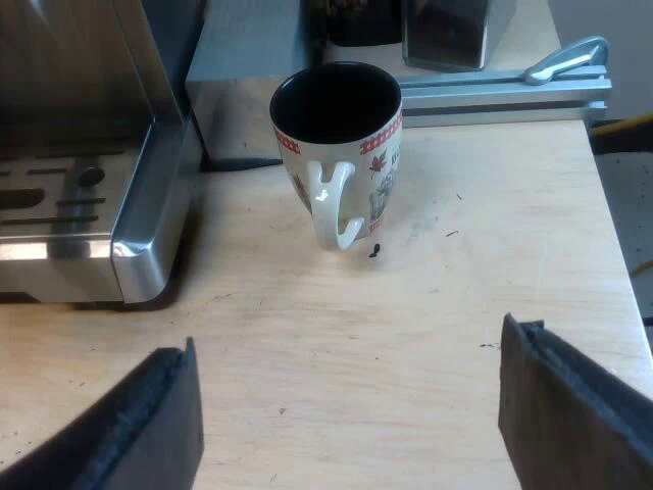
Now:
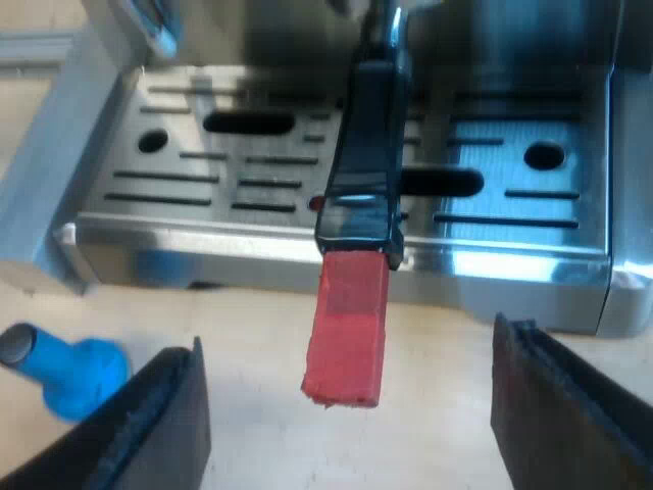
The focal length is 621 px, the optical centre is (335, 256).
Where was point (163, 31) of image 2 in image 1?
out of view
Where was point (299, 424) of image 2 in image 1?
out of view
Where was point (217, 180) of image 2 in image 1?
out of view
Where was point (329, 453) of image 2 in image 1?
out of view
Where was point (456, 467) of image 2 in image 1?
[8, 413]
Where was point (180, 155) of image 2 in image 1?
out of view
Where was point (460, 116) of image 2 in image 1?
[41, 156]
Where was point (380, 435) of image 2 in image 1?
out of view
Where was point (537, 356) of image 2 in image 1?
on the gripper
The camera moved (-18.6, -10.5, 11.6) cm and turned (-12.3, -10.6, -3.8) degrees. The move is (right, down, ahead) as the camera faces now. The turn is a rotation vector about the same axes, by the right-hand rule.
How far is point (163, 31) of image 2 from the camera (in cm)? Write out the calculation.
In image 1: out of view, so can't triangulate
Depth by eye ~ 36.4 cm
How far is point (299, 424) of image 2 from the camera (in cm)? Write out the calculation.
In image 1: out of view, so can't triangulate
Depth by eye ~ 33.3 cm
